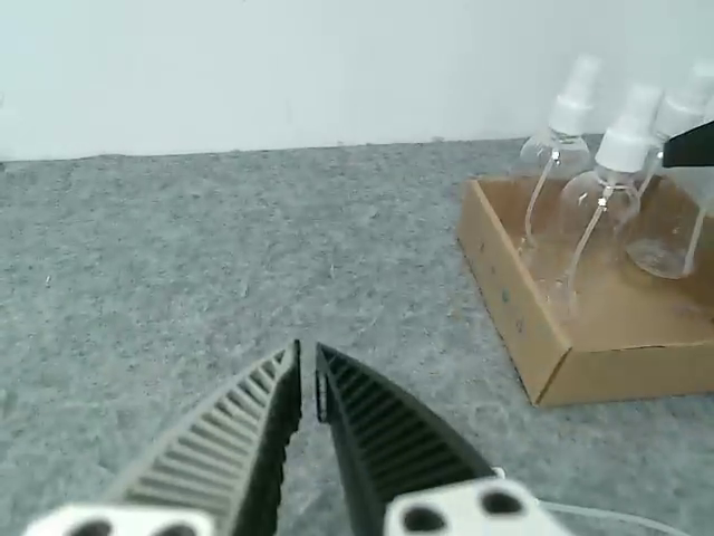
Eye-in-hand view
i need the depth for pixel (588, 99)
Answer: 30.5 cm
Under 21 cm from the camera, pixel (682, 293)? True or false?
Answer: false
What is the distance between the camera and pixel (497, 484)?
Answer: 7.7 cm
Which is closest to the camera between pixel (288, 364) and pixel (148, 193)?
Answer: pixel (288, 364)
